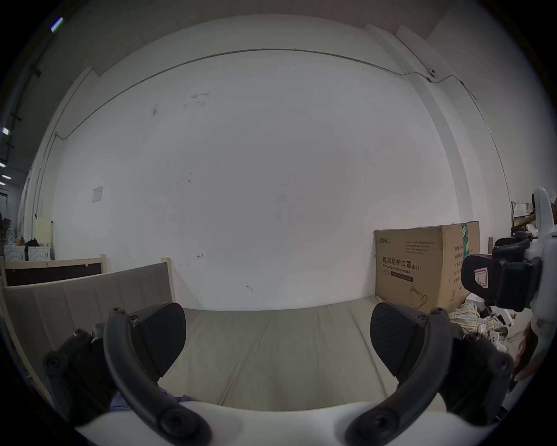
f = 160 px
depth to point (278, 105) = 44.8in.
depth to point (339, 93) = 45.7in.
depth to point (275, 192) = 42.6in.
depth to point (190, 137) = 43.6in.
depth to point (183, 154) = 43.1in.
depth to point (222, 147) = 43.4in.
